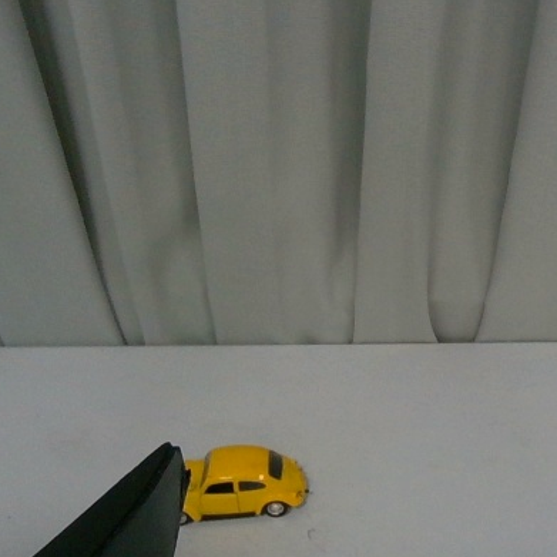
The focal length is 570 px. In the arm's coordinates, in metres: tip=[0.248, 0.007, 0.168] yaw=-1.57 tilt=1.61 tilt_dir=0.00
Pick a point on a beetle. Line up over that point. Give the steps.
Beetle: at (244, 485)
Where the gripper would land: below the image
Error right in the image: about -0.081 m
Error up in the image: about 0.221 m
Image right, in the arm's axes = (cos(yaw), sin(yaw)) = (cos(-1.57), sin(-1.57)) = (0.001, -1.000)
Image up, in the arm's axes = (-sin(yaw), cos(yaw)) = (1.000, 0.001)
Move = error right * image right + error up * image up = -0.081 * (0.001, -1.000) + 0.221 * (1.000, 0.001) = (0.221, 0.081) m
Target = tip + move = (0.248, 0.007) + (0.221, 0.081) = (0.469, 0.088) m
Length of the move = sqrt(0.221^2 + 0.081^2) = 0.235 m
Lined up before the move (within 0.02 m)? 0.235 >= 0.02, so no
